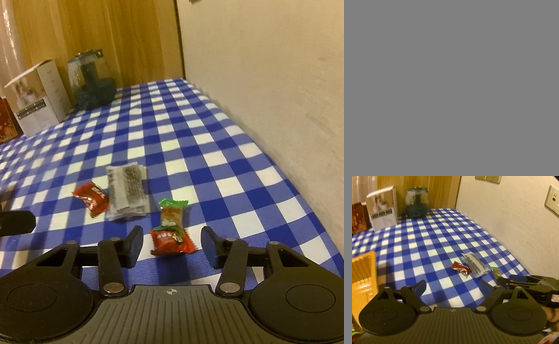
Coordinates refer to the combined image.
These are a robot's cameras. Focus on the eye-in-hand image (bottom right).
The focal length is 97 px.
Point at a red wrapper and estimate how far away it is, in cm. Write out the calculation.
Location: (461, 268)
Opposite edges: (452, 263), (470, 273)
Apparent span = sqrt((470 - 452)**2 + (273 - 263)**2) = 21 px
Real span ~ 5.4 cm
Distance from the camera = focal length * real span / apparent span = 97 * 5.4 / 21 = 24.9 cm
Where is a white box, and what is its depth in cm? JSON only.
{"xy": [383, 209], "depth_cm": 29.9}
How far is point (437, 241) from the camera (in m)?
0.34
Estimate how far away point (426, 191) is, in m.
0.37
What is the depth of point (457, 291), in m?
0.21
